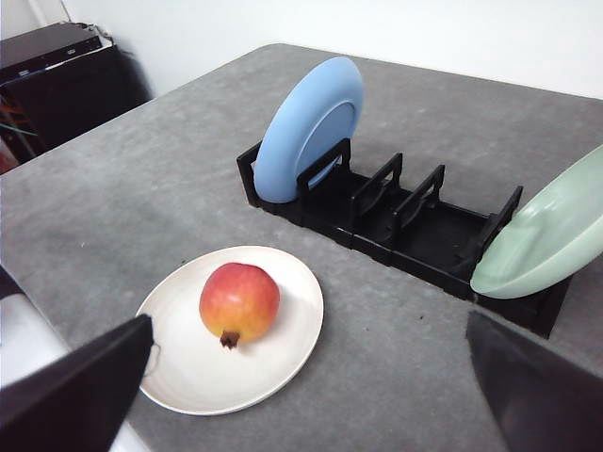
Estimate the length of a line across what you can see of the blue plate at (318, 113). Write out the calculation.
Real span ≈ 18.0 cm
Edge pixels: (255, 186), (358, 72)
Apparent span = √((358 − 255)² + (186 − 72)²) = 154 px
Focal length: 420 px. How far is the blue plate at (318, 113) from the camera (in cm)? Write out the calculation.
Depth = focal length × real span ÷ apparent span = 420 × 18.0 ÷ 154 = 49.1 cm
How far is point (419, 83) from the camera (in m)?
0.819
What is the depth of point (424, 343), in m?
0.409
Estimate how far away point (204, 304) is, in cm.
40.7
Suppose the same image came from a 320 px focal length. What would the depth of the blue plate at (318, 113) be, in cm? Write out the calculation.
Depth = focal length × real span ÷ apparent span = 320 × 18.0 ÷ 154 = 37.4 cm
